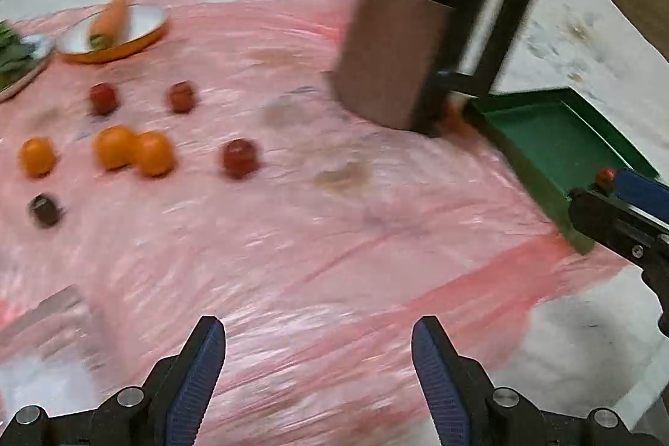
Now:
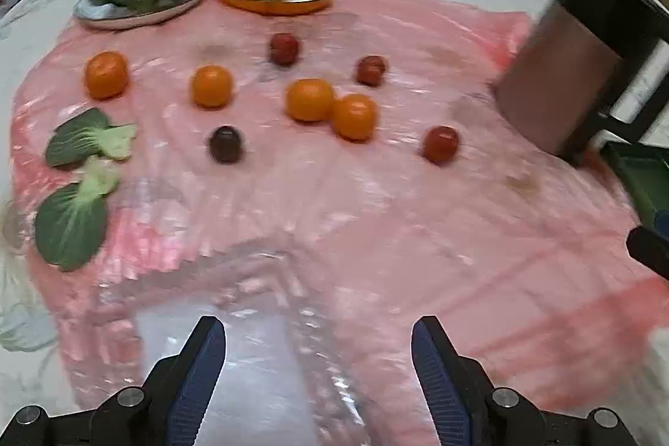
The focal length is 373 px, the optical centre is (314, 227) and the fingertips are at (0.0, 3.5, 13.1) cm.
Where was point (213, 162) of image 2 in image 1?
[38, 228]
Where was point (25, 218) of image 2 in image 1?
out of view
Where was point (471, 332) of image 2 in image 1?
[243, 357]
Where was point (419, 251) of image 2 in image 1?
[199, 278]
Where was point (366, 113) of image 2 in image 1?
[158, 148]
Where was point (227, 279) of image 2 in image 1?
[44, 333]
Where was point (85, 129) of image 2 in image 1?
out of view
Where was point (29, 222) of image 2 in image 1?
out of view
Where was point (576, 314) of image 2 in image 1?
[402, 311]
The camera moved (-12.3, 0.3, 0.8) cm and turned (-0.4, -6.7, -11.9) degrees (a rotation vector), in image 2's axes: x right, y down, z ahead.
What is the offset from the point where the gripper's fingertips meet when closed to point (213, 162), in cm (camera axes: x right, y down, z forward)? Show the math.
Match in image 1: (38, 228)
Lens distortion: too large to triangulate
Depth by eye ≈ 26.6 cm
Right of the camera ≈ -7.5 cm
Down from the camera ≈ -4.8 cm
Offset = (right, down, depth) - fingertips = (-7.5, -4.8, 26.6) - (0.0, 3.5, 13.1) = (-7.5, -8.3, 13.5) cm
Between the fingers? no
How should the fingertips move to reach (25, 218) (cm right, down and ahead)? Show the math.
Match in image 1: out of view, so can't triangulate
Depth by eye ≈ 21.1 cm
Right of the camera ≈ -21.0 cm
Down from the camera ≈ -0.7 cm
Offset = (right, down, depth) - fingertips = (-21.0, -0.7, 21.1) - (0.0, 3.5, 13.1) = (-21.0, -4.2, 8.0) cm
Between the fingers? no
